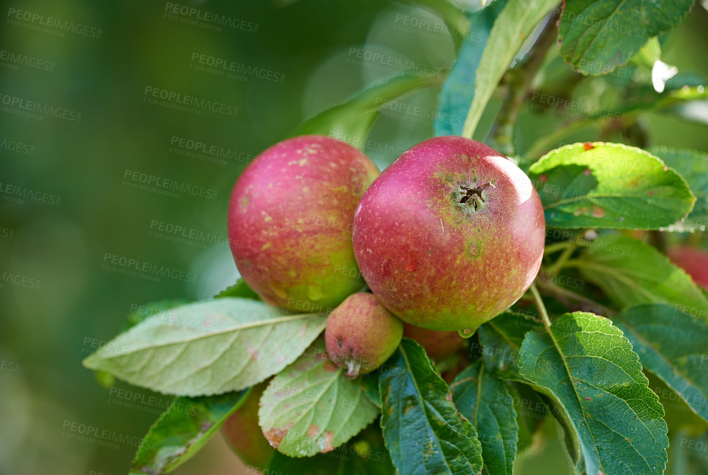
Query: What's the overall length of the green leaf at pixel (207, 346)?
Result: ~10.1 centimeters
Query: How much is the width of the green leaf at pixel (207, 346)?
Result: ~3.9 centimeters
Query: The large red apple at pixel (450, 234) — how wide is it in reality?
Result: ~6.3 centimeters
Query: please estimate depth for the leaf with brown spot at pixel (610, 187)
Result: ~25.9 centimeters
